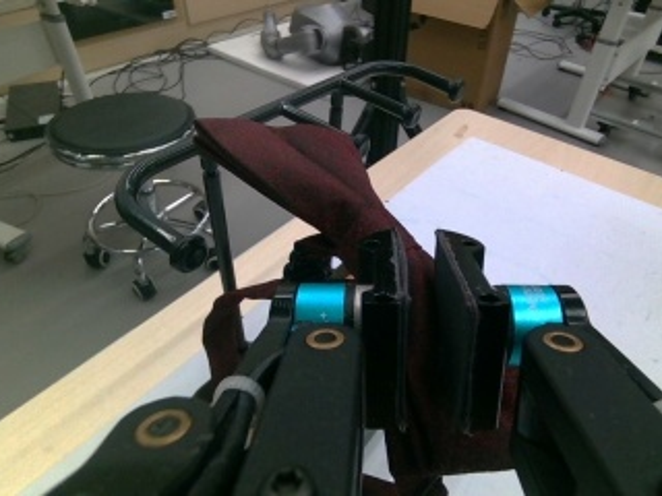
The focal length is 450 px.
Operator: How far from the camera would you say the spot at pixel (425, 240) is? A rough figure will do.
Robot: It's about 0.4 meters away.
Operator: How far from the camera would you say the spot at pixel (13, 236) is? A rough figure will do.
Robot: It's about 1.3 meters away.
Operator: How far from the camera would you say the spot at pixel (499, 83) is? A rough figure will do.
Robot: It's about 2.1 meters away.
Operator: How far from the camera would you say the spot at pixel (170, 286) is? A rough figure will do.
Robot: It's about 1.2 meters away.
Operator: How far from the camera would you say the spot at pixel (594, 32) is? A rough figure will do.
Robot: It's about 2.9 meters away.
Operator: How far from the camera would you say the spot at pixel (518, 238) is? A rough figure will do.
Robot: It's about 0.4 meters away.
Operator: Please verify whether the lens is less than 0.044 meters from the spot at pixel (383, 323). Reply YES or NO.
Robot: NO
